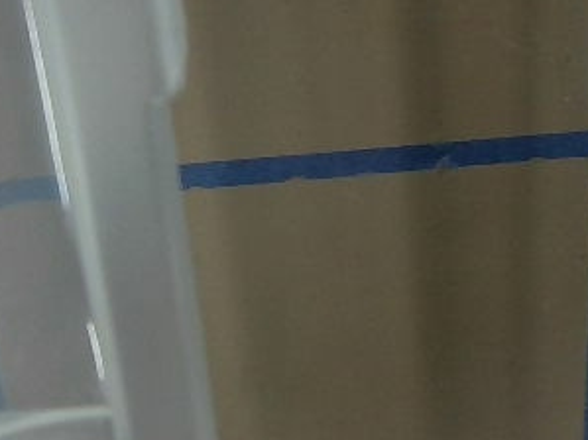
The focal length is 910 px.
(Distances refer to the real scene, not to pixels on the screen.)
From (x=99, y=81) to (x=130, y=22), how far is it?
0.023 meters

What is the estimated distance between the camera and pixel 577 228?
34.1cm

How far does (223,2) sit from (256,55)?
2.1 cm

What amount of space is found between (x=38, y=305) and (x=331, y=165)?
12.0 centimetres

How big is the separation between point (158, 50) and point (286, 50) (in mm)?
43

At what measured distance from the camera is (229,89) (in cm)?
31.2

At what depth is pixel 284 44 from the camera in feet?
1.006

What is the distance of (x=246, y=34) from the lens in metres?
0.305

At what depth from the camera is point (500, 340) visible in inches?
14.19

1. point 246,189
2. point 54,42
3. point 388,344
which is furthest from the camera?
point 388,344

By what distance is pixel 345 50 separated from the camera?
30.8cm

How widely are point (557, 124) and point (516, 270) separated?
5.9 cm

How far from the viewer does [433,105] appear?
1.043 feet

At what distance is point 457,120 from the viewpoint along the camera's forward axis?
32.1 cm

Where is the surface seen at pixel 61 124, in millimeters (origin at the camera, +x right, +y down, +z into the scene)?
(-79, -33, 315)

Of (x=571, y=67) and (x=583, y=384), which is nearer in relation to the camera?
(x=571, y=67)

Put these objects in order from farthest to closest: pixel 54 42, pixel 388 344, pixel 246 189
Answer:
pixel 388 344
pixel 246 189
pixel 54 42

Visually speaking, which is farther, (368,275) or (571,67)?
(368,275)

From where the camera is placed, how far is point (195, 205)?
33.1 cm

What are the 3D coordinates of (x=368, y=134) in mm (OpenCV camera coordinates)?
(26, -30, 322)

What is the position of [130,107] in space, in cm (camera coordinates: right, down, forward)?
(-5.6, -3.9, 31.3)

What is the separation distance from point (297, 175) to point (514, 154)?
7.9 cm

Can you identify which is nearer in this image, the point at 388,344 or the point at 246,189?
the point at 246,189
